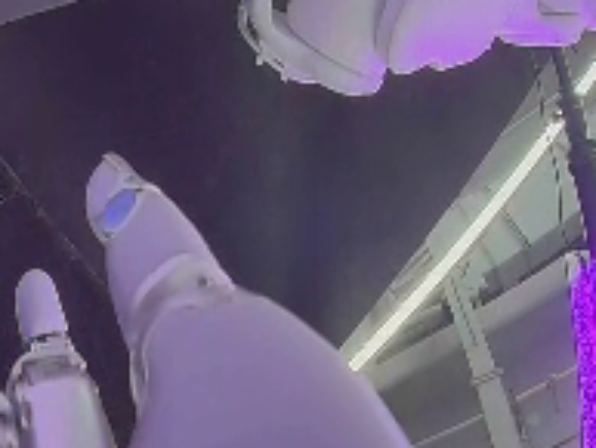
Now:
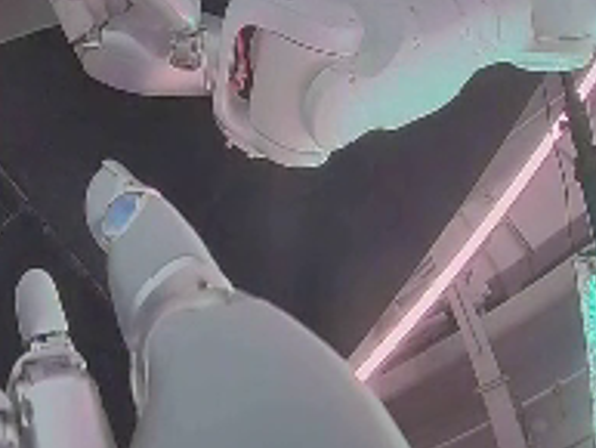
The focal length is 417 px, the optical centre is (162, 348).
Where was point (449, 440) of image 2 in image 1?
[442, 431]
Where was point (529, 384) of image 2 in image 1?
[523, 378]
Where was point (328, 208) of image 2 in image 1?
[323, 196]
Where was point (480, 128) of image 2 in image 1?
[477, 120]
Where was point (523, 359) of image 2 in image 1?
[517, 354]
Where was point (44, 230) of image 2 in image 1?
[38, 212]
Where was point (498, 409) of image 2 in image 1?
[492, 402]
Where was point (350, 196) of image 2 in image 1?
[344, 184]
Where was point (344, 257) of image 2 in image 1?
[338, 246]
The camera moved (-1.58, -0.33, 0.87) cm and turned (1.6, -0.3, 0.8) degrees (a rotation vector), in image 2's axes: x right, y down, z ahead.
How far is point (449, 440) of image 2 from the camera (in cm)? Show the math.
Same point in image 1: (442, 431)
Lens distortion: too large to triangulate
Depth ≈ 235.3 cm
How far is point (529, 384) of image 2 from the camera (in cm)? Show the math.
Same point in image 1: (523, 378)
Lens distortion: too large to triangulate
Depth ≈ 207.7 cm
